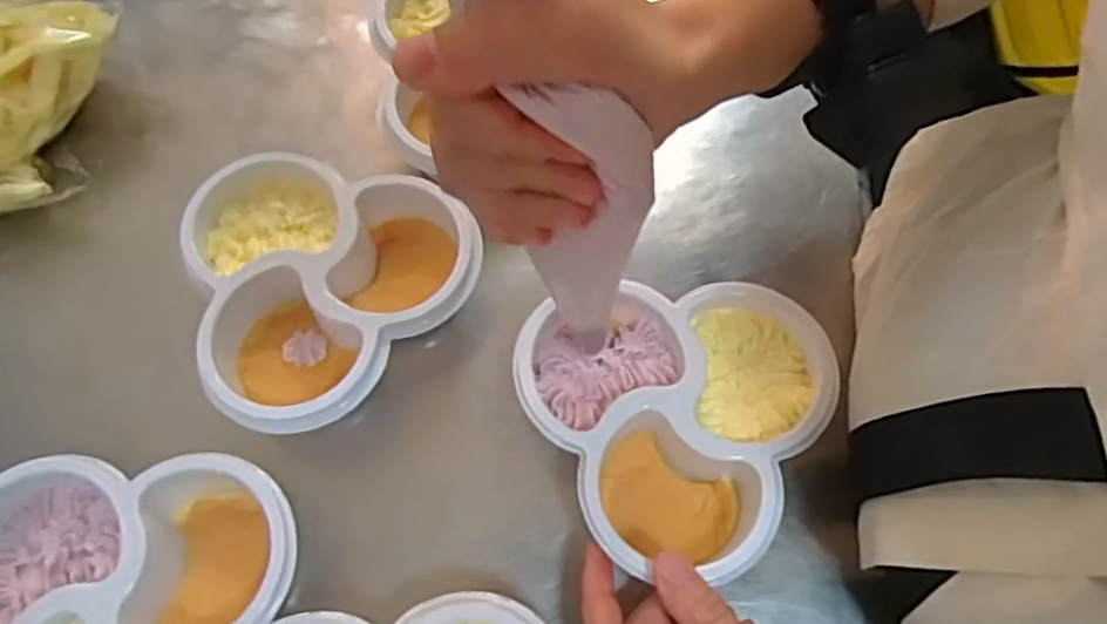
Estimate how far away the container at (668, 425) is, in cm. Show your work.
Endpoints: (514, 390), (840, 390)
Actual size ≈ 15.2 cm
Size in the image = 840 − 514 = 326 px
Focal length ≈ 760 px
Depth = focal length × actual size ÷ size in the image = 760 × 15.2 ÷ 326 = 35.4 cm
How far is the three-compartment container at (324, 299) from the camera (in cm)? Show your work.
Endpoints: (181, 254), (483, 254)
Actual size ≈ 15.3 cm
Size in the image = 483 − 181 = 302 px
Depth = focal length × actual size ÷ size in the image = 760 × 15.3 ÷ 302 = 38.5 cm
